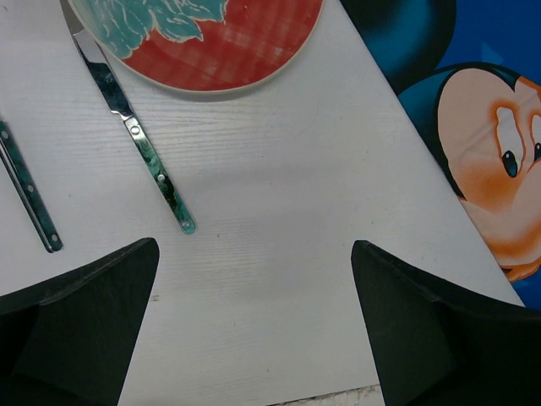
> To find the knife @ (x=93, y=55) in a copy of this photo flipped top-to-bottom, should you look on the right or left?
left
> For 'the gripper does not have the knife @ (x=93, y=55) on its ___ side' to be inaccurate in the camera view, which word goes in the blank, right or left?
left
